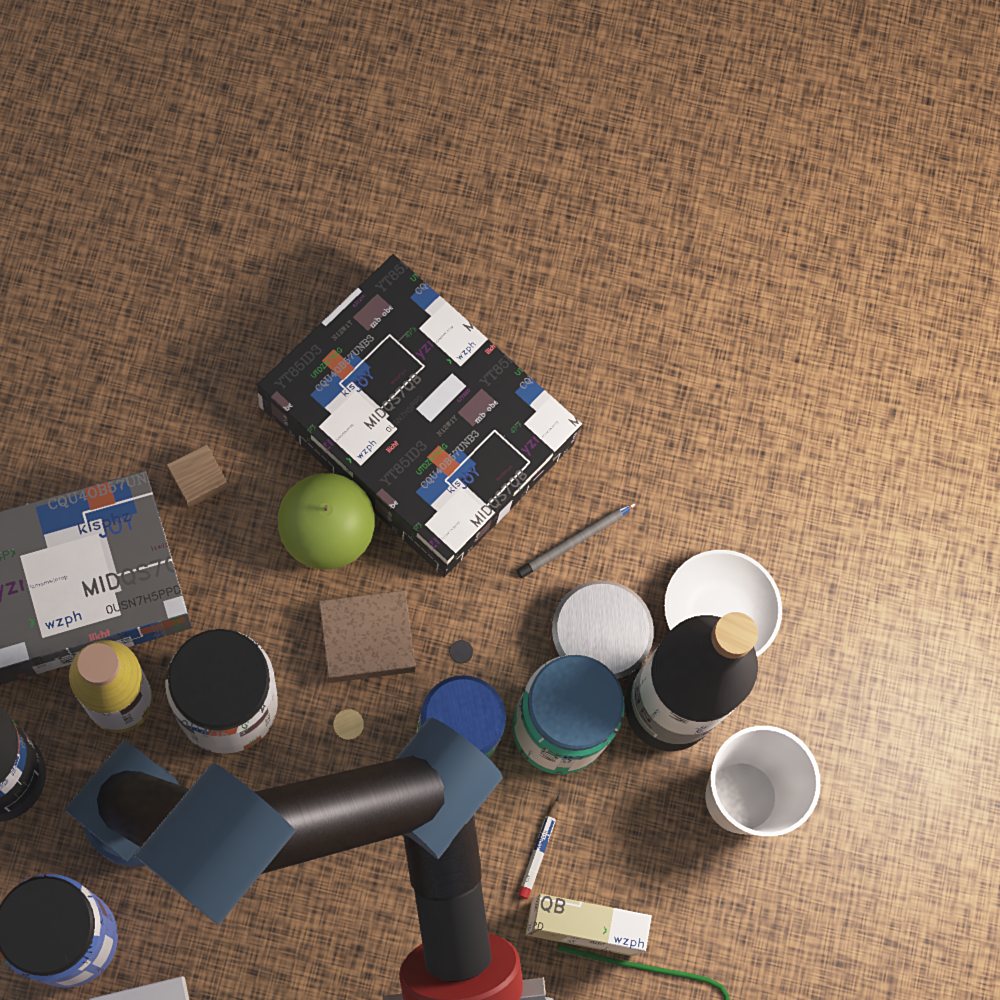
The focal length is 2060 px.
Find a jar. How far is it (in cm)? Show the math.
Position in the image: (56, 931)
Edges: (59, 875), (59, 986)
Size in the image = 986 − 875 = 111 px
Real size ≈ 8.6 cm
Depth = focal length × real size ÷ size in the image = 2060 × 8.6 ÷ 111 = 159.6 cm
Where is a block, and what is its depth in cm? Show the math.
Position in the image: (197, 476)
Edges: (186, 454), (208, 497)
Size in the image = √((208 − 186)² + (497 − 454)²) = 48 px
Real size ≈ 4.2 cm
Depth = focal length × real size ÷ size in the image = 2060 × 4.2 ÷ 48 = 180.2 cm
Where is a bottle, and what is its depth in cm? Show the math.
Position in the image: (111, 686)
Edges: (83, 705), (140, 667)
Size in the image = √((140 − 83)² + (705 − 667)²) = 69 px
Real size ≈ 5.2 cm
Depth = focal length × real size ÷ size in the image = 2060 × 5.2 ÷ 69 = 155.2 cm
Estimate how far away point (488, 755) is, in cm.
161.5
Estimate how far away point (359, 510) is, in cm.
168.4
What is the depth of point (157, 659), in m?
1.705
